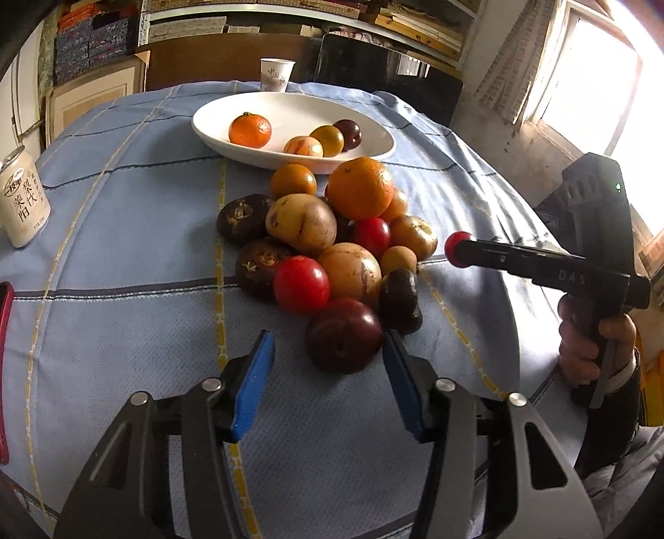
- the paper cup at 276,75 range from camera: 395mm
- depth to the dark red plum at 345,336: 115mm
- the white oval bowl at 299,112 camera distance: 353mm
